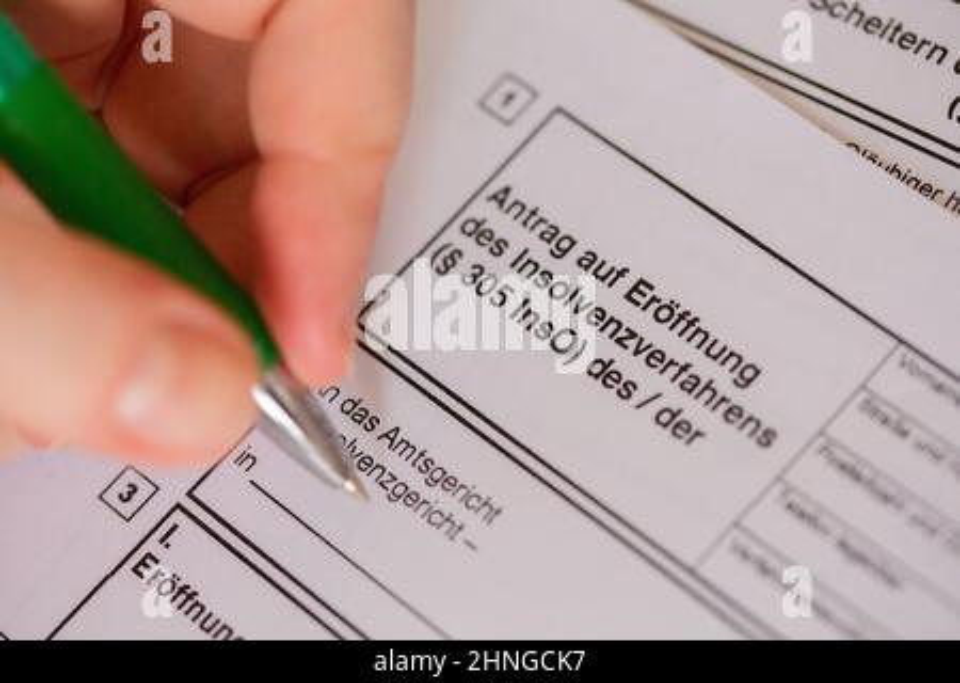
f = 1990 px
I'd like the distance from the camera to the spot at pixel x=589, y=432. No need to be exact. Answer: 21cm
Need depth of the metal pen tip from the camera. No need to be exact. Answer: 19cm
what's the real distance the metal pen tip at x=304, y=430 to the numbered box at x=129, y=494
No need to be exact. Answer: 3cm
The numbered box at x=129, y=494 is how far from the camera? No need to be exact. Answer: 22cm
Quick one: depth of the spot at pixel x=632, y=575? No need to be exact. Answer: 21cm
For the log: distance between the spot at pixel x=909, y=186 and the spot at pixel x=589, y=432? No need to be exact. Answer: 5cm
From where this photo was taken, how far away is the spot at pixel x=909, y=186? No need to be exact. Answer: 23cm
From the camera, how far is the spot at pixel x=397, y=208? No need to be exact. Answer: 23cm
